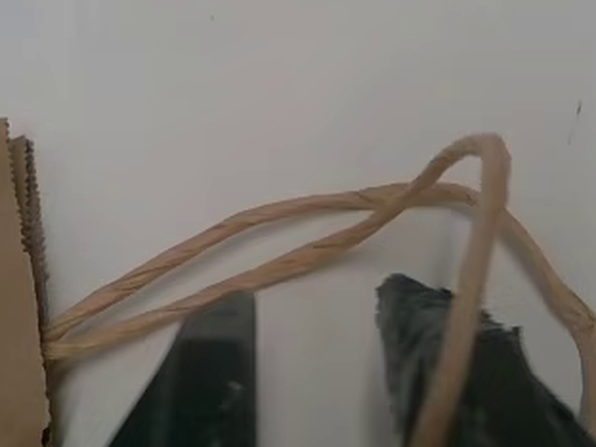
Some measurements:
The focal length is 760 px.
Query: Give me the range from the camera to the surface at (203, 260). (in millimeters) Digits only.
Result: 138
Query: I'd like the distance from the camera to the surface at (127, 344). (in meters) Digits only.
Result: 0.129
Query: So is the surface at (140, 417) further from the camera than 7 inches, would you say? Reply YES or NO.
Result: NO
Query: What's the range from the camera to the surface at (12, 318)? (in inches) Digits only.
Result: 4.9
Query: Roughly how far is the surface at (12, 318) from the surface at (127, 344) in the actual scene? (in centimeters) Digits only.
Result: 2.0
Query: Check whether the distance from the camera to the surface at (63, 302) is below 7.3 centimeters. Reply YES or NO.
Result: NO
